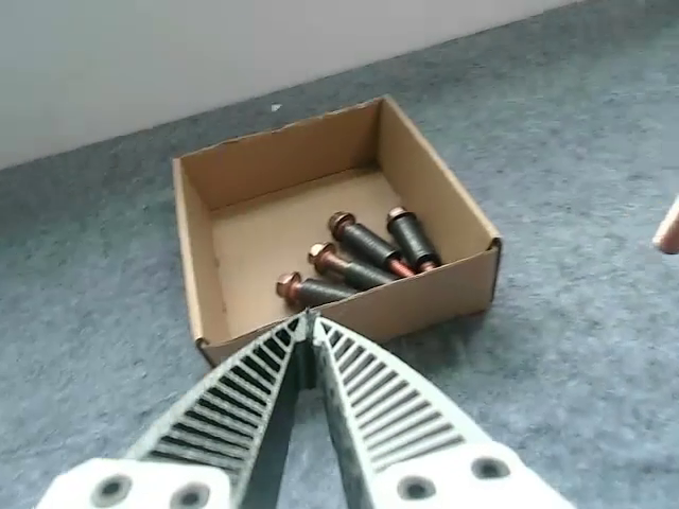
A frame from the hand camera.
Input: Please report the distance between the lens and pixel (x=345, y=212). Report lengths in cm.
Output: approx. 30.1 centimeters
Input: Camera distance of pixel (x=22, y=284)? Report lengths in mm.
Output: approx. 334 millimeters
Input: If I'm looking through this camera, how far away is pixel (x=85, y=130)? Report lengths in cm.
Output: approx. 43.6 centimeters
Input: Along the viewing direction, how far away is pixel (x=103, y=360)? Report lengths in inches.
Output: approx. 11.0 inches
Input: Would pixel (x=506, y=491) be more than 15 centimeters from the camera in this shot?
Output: no
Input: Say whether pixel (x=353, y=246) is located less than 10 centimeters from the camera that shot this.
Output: no
